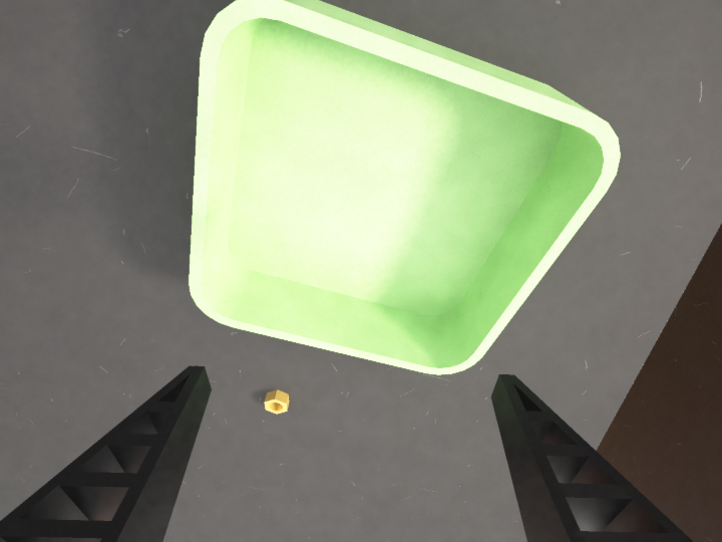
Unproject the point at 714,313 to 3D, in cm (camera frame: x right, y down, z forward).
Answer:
(55.1, 6.6, 60.9)

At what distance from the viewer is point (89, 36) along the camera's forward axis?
18.8cm

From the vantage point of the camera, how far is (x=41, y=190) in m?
0.24

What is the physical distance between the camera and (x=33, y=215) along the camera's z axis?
0.25 m

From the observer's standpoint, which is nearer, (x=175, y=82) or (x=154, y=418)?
(x=154, y=418)

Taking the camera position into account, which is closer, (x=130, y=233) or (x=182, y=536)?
(x=130, y=233)

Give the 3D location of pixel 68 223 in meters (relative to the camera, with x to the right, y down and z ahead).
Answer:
(-0.188, -0.031, 0.252)

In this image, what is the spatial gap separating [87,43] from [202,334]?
0.657ft

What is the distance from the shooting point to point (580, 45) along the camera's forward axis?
0.18 meters

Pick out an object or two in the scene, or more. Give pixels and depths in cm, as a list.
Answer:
- nut (277, 401): 34.1 cm
- bin (378, 186): 22.5 cm

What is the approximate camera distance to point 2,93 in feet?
0.67

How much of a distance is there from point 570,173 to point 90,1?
0.24 meters

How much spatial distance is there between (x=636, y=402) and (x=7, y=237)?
1.02m

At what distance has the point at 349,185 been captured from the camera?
8.85 inches

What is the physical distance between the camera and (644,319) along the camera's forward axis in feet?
0.92

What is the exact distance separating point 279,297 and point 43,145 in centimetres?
15.8

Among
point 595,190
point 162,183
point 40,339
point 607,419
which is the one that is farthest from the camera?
point 607,419

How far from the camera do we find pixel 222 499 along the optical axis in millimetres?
485
